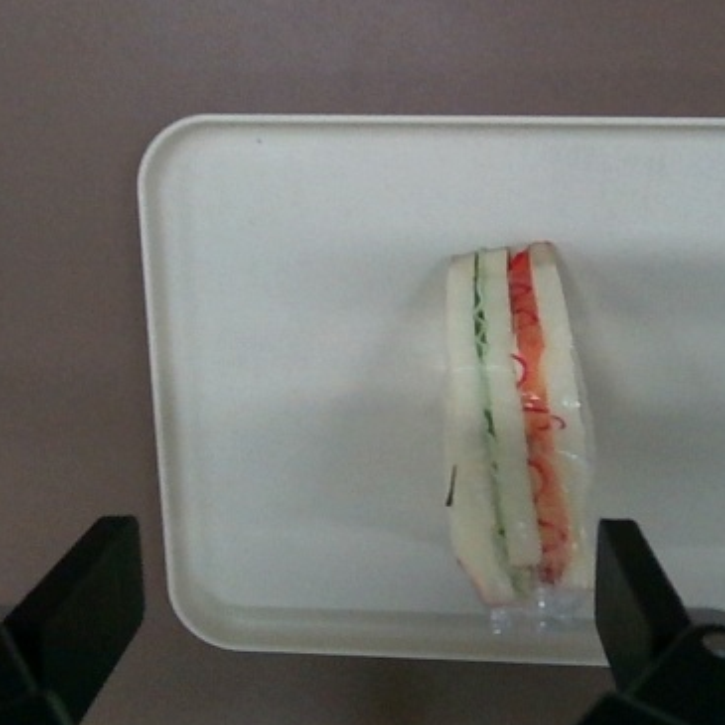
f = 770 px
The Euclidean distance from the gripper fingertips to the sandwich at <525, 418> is fourteen centimetres.
